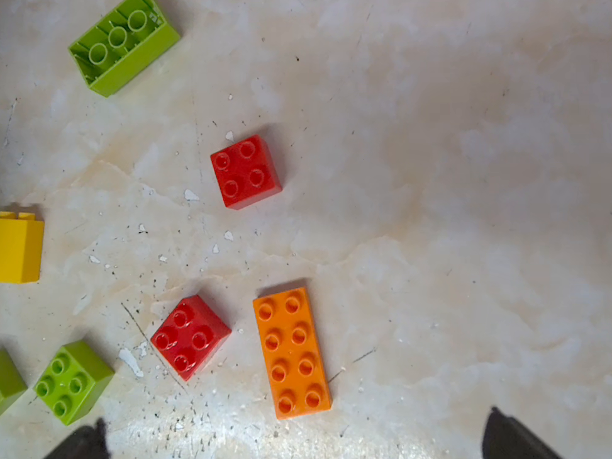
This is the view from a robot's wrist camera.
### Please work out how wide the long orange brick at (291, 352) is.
32 mm

